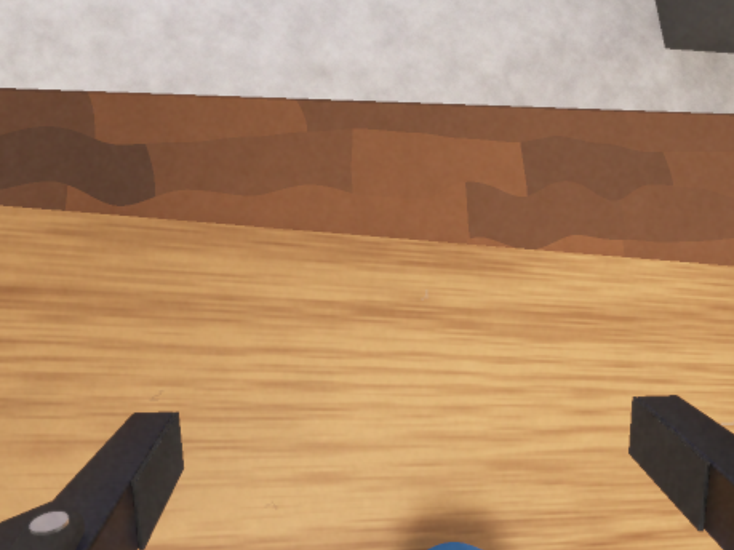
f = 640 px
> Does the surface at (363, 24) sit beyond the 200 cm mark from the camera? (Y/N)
N
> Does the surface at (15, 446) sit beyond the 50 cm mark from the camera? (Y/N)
N
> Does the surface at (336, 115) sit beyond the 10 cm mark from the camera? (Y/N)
Y
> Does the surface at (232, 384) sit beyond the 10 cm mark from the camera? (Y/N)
Y
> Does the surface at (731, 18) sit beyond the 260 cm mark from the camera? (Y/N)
N
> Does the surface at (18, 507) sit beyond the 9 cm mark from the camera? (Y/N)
Y
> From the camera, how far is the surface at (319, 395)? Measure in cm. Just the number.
22.3
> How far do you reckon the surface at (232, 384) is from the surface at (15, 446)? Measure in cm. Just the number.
6.8
